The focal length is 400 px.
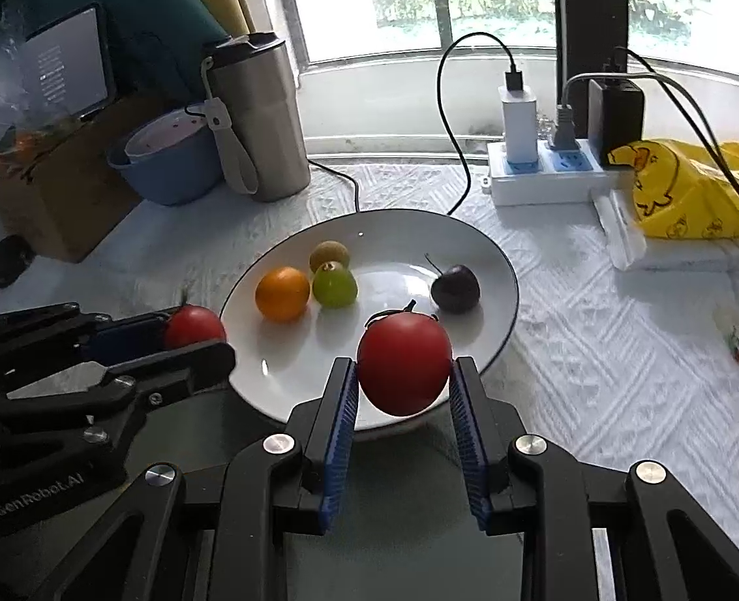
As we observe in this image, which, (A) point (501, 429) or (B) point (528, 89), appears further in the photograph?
(B) point (528, 89)

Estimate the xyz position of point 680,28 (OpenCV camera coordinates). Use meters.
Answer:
(1.364, -1.178, 1.055)

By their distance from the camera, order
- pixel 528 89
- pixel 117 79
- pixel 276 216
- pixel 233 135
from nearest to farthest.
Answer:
1. pixel 528 89
2. pixel 233 135
3. pixel 276 216
4. pixel 117 79

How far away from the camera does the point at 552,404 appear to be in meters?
0.188

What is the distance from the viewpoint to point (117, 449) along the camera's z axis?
9.6cm

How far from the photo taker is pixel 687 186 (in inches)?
7.30

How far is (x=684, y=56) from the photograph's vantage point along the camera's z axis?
44.88 inches

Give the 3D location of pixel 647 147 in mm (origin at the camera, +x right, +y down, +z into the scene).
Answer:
(193, -104, 216)

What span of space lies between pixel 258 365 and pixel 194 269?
15.4 centimetres

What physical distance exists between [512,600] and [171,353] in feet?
0.552

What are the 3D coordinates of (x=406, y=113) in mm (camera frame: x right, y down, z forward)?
(164, -867, 1716)

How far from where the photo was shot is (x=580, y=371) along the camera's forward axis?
0.195m

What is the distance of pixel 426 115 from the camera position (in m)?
1.693

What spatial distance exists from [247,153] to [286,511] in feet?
1.142

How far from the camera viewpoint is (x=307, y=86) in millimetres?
1799

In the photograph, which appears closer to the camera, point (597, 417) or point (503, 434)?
point (503, 434)

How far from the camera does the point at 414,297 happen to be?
256mm

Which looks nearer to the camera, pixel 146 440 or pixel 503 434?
pixel 503 434

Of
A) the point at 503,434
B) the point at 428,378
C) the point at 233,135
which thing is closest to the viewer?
the point at 503,434

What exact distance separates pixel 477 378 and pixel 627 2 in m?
0.381

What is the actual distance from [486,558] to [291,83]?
38.8 centimetres

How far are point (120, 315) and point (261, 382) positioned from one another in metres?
0.190

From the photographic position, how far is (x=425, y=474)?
17.9cm
